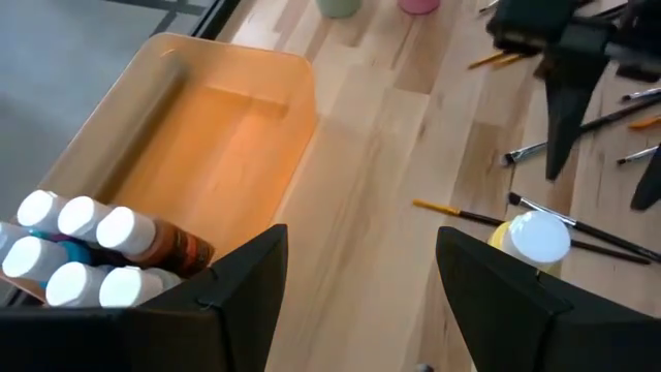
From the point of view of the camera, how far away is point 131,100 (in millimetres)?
337

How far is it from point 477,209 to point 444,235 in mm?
193

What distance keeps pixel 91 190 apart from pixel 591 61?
41.1 centimetres

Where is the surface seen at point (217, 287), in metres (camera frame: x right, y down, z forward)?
(-0.023, 0.020, 0.067)

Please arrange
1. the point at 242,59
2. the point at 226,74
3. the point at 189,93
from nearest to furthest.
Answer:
1. the point at 242,59
2. the point at 226,74
3. the point at 189,93

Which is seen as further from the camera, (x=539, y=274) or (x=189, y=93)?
(x=189, y=93)

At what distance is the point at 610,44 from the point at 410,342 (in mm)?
227

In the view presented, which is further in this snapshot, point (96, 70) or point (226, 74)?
point (96, 70)

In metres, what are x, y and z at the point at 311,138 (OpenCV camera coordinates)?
(-0.021, -0.049, 0.331)

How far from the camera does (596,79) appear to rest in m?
0.188

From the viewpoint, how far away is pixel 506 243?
17.2cm

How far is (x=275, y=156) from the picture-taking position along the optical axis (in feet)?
0.889

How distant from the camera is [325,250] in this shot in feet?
0.926

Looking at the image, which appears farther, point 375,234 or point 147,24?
point 147,24

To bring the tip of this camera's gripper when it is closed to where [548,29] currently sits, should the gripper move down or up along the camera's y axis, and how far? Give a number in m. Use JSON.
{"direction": "up", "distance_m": 0.110}

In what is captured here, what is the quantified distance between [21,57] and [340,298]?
2.637 metres

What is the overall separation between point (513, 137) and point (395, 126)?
0.343 feet

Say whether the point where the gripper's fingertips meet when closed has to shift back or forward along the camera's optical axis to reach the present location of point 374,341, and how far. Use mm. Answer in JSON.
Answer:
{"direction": "forward", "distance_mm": 138}

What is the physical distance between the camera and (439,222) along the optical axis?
0.275m

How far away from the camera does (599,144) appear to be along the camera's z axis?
10.91 inches

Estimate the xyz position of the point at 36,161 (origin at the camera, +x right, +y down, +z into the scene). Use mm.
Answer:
(-1415, -131, 1582)

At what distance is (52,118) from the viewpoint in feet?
5.538

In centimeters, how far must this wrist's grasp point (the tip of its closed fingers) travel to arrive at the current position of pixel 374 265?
16.8

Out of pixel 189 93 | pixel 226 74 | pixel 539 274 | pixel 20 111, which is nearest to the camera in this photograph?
pixel 539 274

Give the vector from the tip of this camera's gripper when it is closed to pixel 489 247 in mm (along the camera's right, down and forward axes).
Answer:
(31, -4, -21)

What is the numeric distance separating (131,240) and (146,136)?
0.192 meters

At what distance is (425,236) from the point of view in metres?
0.272
